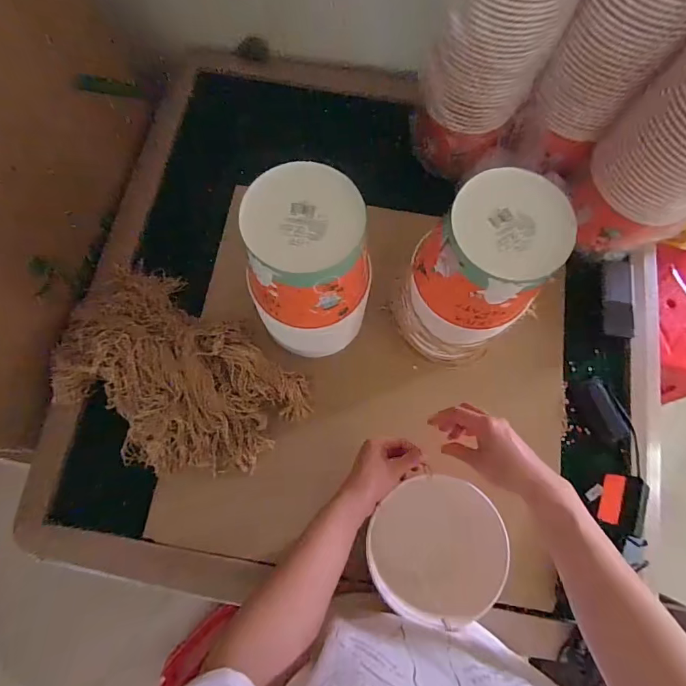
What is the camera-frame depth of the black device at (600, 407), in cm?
65.9
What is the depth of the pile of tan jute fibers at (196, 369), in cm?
62.4
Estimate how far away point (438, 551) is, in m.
0.470
